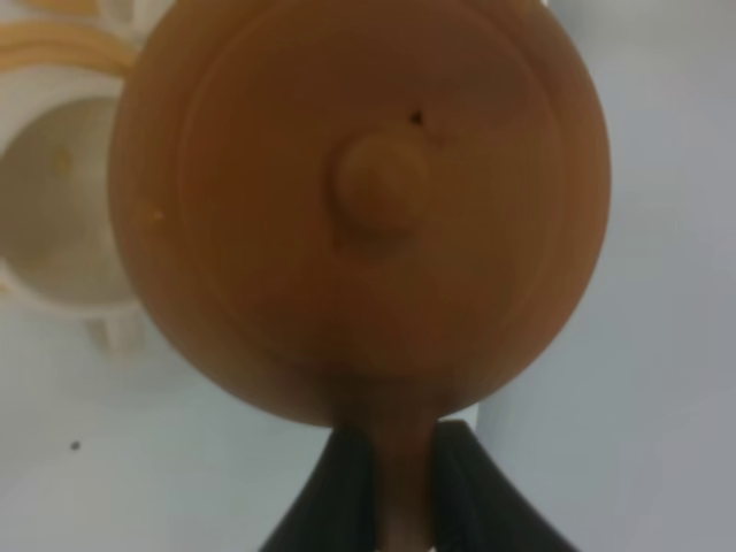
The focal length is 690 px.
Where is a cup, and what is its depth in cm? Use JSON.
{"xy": [60, 263], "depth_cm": 17.3}
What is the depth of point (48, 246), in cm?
17.4
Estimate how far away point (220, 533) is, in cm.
26.9
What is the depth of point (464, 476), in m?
0.095
